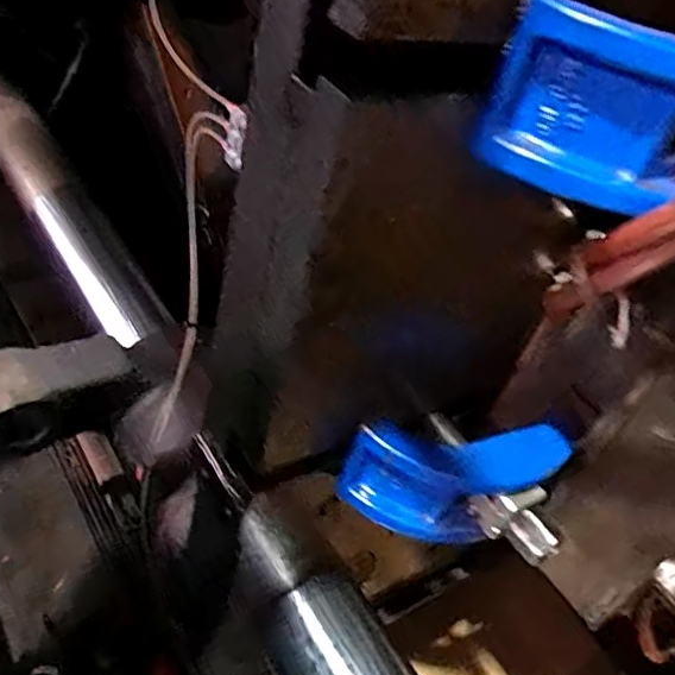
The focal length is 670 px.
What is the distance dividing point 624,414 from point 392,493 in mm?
179

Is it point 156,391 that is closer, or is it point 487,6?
point 487,6

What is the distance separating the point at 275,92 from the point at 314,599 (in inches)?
18.18

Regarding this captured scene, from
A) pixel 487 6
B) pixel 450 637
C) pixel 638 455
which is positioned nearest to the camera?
pixel 487 6

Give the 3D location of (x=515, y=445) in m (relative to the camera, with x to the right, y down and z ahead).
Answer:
(0.128, 0.079, 0.485)

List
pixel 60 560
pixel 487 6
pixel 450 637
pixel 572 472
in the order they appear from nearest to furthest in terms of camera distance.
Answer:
pixel 487 6
pixel 572 472
pixel 60 560
pixel 450 637

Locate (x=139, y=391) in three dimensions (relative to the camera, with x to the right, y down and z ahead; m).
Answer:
(-0.213, 0.060, 0.718)

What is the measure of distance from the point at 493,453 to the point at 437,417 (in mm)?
67

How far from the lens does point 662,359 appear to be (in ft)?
1.516

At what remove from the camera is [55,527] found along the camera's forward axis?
2.852 ft

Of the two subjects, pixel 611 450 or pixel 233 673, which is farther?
pixel 233 673

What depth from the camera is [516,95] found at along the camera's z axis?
0.321 meters

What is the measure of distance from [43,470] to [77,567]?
0.542 feet

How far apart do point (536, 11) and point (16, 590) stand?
32.91 inches

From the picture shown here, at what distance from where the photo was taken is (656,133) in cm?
31.0

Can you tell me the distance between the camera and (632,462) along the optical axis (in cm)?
49.9

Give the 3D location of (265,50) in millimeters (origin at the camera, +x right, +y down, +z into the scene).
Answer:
(-35, -138, 333)

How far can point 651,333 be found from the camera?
0.461m

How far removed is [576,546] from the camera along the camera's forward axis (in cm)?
55.8

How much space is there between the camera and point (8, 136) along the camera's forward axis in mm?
1230

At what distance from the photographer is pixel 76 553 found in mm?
849

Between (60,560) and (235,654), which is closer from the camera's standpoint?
(235,654)

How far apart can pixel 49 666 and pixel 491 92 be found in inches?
29.95
